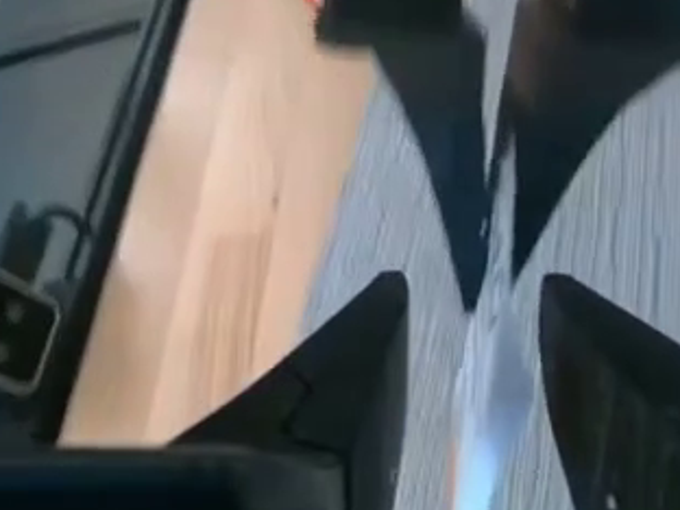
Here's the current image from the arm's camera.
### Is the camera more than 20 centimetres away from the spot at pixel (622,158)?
Yes

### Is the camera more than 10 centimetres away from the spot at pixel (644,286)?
Yes

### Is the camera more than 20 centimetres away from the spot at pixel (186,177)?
Yes

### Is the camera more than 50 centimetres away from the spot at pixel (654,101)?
No

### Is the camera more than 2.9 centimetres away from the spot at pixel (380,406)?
Yes

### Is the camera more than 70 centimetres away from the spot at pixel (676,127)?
No

